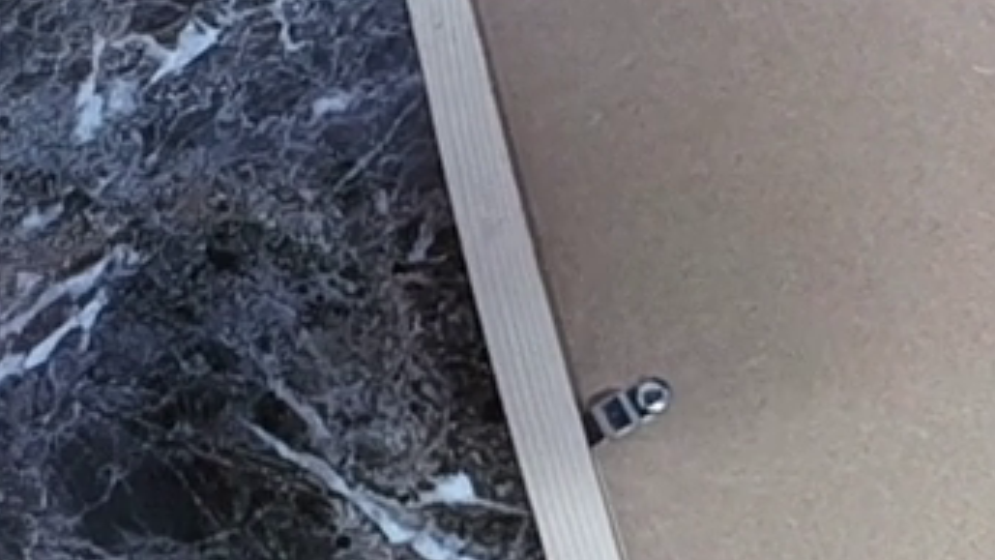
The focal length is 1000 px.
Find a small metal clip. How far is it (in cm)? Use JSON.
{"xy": [625, 410], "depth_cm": 20.2}
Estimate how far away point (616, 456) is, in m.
0.200
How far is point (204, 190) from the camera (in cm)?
21.9
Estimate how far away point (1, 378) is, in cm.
19.9
